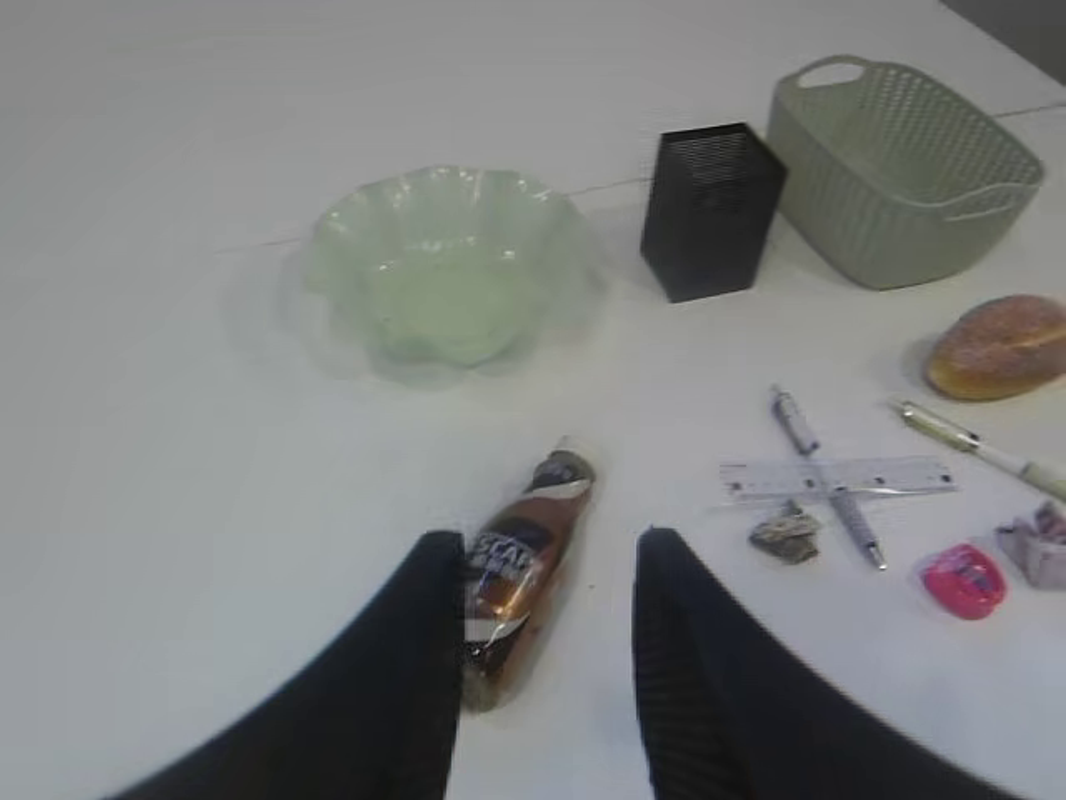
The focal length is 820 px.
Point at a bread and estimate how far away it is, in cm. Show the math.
Location: (1005, 349)
Edge pixels: (995, 300), (995, 399)
Apparent size = 399 - 300 = 99 px
True size ≈ 6.8 cm
Depth = focal length * true size / apparent size = 820 * 6.8 / 99 = 56.3 cm
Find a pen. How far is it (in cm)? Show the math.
Location: (787, 412)
Edge pixels: (772, 389), (885, 567)
Apparent size = sqrt((885 - 772)^2 + (567 - 389)^2) = 211 px
True size ≈ 14.1 cm
Depth = focal length * true size / apparent size = 820 * 14.1 / 211 = 54.8 cm
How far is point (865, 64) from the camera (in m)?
0.741
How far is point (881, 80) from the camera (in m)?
0.746
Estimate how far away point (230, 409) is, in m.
0.567
